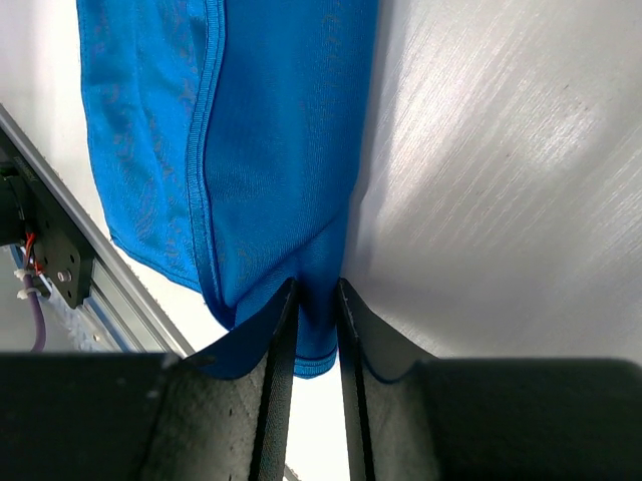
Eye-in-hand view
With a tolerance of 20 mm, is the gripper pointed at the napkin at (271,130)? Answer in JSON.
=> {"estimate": false}
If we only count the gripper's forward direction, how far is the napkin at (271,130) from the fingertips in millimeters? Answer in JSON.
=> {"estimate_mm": 37}
